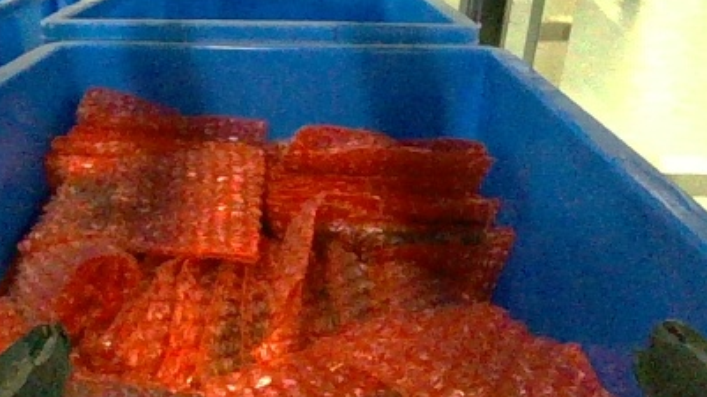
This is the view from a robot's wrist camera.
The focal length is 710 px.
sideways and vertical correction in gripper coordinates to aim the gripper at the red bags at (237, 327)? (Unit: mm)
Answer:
left: 33 mm and down: 157 mm
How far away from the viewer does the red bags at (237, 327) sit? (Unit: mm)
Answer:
around 335 mm
